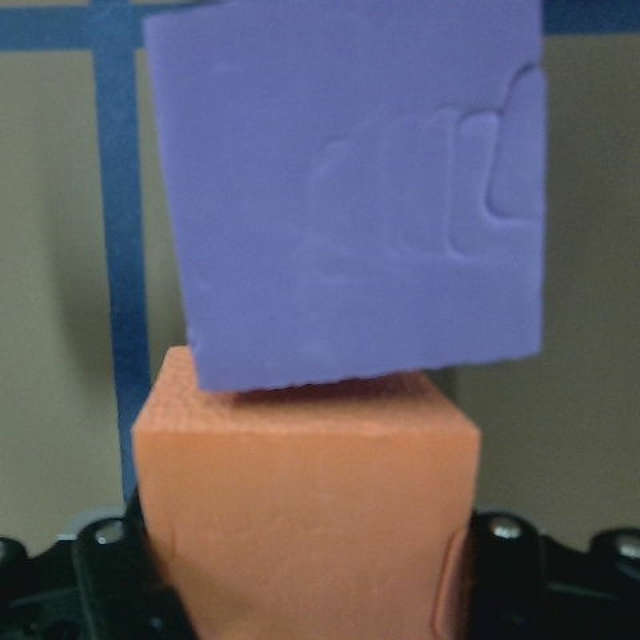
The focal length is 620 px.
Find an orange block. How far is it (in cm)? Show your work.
Location: (307, 510)
Edge pixels: (141, 488), (467, 523)
Size in the image = √((467 - 141)² + (523 - 488)²) = 328 px
True size ≈ 5.7 cm
Depth = focal length · true size / size in the image = 620 · 5.7 / 328 = 10.8 cm
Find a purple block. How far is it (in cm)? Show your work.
Location: (355, 143)
Edge pixels: (169, 199), (543, 173)
Size in the image = √((543 - 169)² + (199 - 173)²) = 375 px
True size ≈ 5.7 cm
Depth = focal length · true size / size in the image = 620 · 5.7 / 375 = 9.4 cm
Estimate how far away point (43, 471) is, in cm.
17.9
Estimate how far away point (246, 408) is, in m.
0.114
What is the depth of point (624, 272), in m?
0.158
